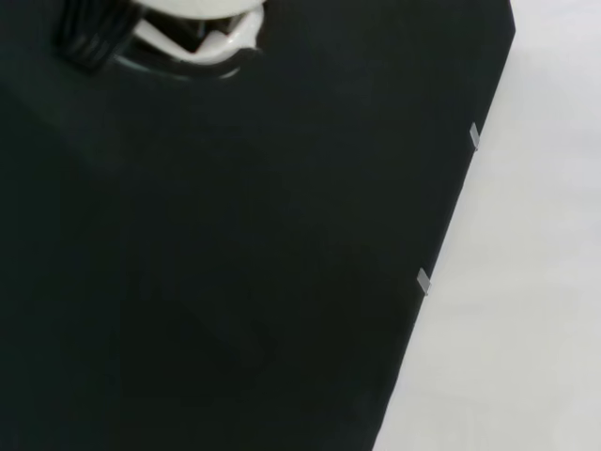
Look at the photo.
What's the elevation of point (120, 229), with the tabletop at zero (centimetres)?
Around 0.0 cm.
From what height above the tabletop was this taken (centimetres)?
Around 31.6 cm.
